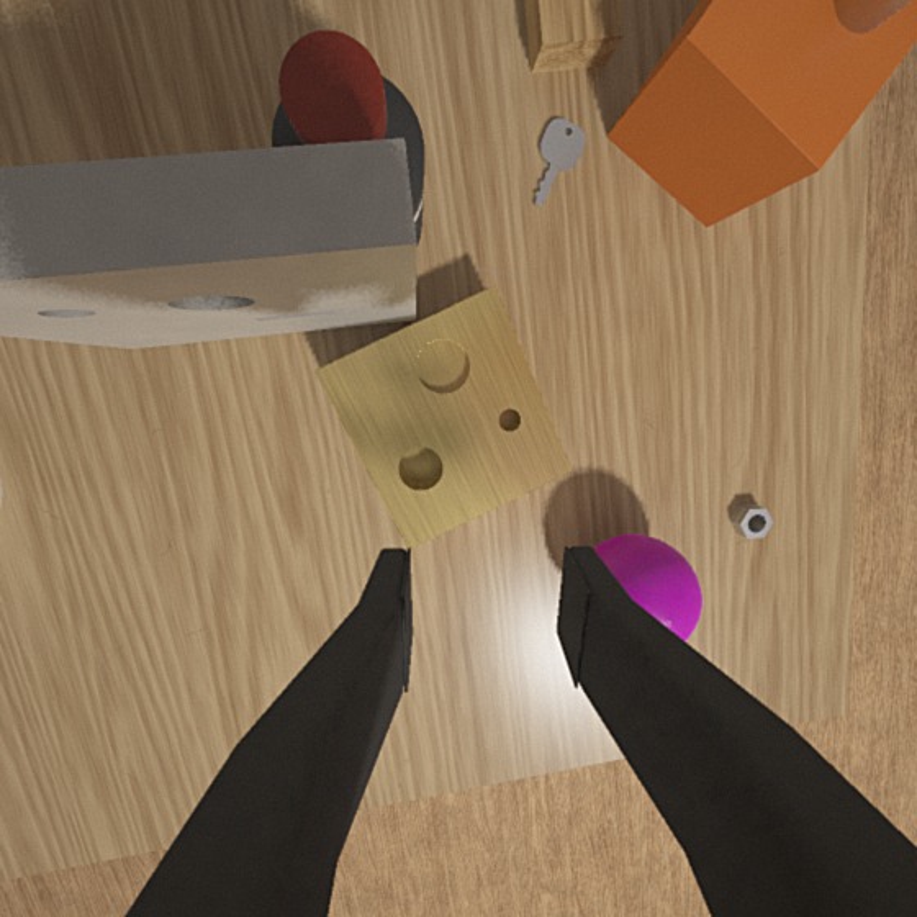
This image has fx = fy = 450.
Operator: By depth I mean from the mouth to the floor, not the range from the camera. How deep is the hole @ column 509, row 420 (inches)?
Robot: approximately 0.7 inches
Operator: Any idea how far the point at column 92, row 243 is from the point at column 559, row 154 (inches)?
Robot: approximately 8.9 inches
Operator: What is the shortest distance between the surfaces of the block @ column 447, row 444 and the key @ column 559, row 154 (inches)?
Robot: approximately 2.1 inches
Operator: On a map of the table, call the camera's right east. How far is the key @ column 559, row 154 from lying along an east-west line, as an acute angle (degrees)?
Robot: approximately 66°
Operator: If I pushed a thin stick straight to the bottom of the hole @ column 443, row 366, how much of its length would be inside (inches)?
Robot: approximately 0.2 inches
